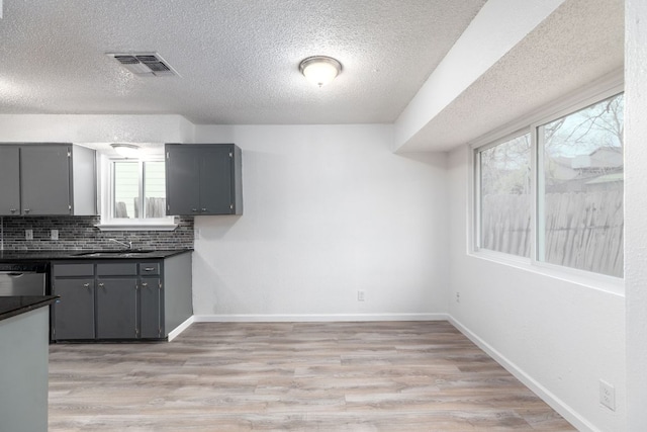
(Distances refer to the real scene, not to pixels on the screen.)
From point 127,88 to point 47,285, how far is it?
2.15m

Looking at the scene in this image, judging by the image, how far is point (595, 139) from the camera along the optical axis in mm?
2033

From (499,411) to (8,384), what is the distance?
2704 mm

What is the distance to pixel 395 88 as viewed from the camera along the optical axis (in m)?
2.93

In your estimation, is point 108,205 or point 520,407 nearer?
point 520,407

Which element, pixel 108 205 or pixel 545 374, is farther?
pixel 108 205

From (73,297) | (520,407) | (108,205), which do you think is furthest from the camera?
(108,205)

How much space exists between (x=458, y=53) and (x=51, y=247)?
4772mm

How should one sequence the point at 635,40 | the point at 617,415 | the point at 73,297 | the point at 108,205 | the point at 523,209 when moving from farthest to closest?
the point at 108,205, the point at 73,297, the point at 523,209, the point at 617,415, the point at 635,40

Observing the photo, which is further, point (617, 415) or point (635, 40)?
point (617, 415)

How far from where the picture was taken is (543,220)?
8.22 ft

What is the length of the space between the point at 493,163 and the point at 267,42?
8.02 ft

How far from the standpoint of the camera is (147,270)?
3326mm

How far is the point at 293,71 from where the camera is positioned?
8.39ft

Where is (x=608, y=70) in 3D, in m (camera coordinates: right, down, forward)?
(1.56, -0.80, 1.79)

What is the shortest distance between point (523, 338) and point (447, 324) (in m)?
1.41

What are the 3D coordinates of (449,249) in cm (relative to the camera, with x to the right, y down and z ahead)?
(156, 41, 405)

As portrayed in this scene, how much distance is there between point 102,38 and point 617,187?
3.25 m

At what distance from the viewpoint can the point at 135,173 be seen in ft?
13.4

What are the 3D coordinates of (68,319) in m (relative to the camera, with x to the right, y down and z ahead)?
(-2.58, 1.04, 3.29)

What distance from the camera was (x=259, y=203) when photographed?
13.4 ft

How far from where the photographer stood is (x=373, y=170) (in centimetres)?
408

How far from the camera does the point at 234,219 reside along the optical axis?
13.3 feet
